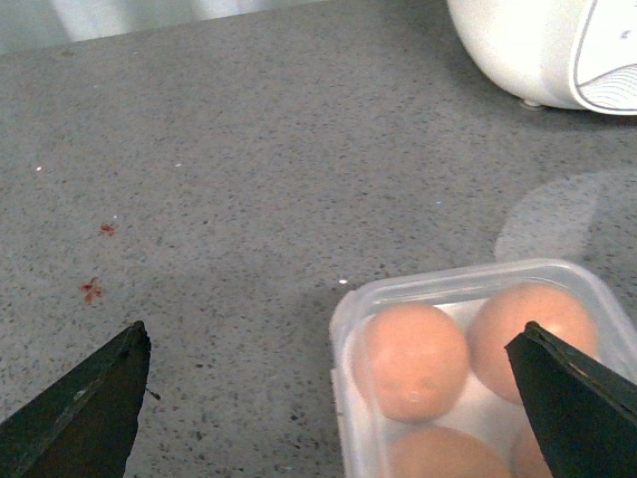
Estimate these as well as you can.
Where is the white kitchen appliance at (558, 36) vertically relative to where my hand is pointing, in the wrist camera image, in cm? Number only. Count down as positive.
-4.7

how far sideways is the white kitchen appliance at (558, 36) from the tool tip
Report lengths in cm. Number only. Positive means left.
-14.1

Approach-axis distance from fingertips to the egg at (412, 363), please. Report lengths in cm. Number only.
2.9

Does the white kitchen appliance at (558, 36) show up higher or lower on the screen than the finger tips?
Higher.

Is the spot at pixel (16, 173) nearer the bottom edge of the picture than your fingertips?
No.

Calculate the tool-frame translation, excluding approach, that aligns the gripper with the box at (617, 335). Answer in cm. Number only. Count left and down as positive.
[-9.5, 2.5]

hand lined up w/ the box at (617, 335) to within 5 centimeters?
No.

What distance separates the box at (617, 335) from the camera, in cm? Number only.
13.9

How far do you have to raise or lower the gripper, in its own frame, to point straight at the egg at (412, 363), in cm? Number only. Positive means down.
3.7

